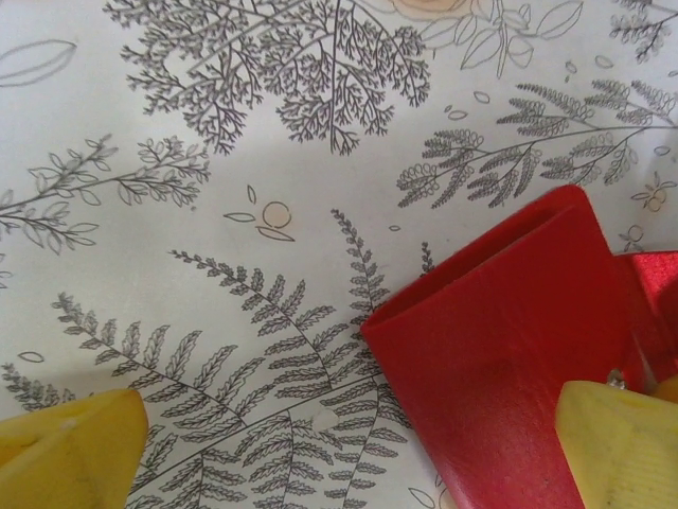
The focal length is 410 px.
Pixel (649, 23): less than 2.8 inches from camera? Nope
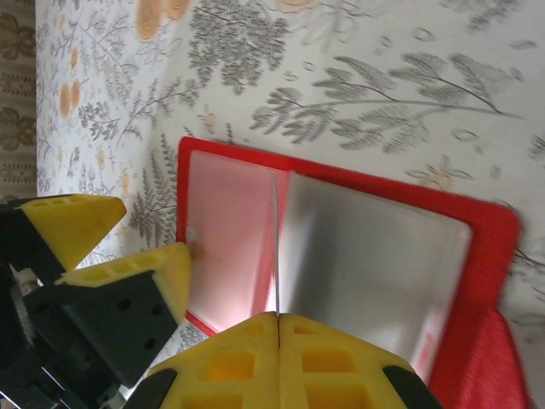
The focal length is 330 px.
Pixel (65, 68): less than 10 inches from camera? Nope
